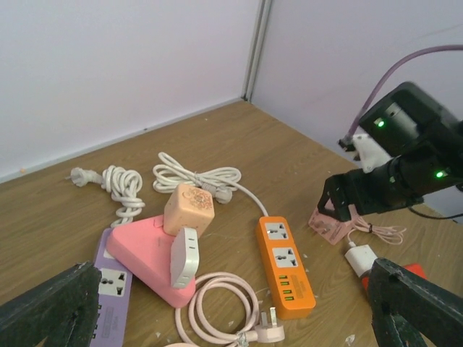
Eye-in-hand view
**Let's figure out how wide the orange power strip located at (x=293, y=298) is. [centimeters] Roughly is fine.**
6 cm.

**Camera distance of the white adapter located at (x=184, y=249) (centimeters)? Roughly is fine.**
34 cm.

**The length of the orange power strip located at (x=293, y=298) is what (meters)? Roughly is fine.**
0.16 m.

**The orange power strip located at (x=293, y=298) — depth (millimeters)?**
380 mm.

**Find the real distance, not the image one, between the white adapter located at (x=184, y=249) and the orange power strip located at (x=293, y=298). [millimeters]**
165 mm.

